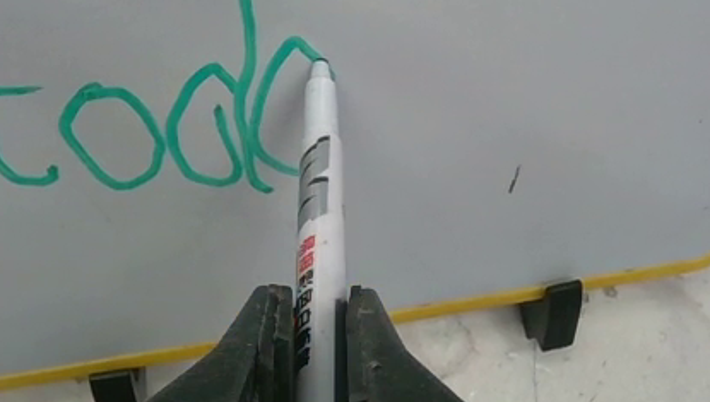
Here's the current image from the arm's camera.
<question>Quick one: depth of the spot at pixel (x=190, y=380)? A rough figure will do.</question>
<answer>It's about 94 mm away.</answer>
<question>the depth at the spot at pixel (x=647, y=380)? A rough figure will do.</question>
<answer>Maybe 299 mm.</answer>
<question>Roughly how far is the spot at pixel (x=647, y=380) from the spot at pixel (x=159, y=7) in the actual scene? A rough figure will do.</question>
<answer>~238 mm</answer>
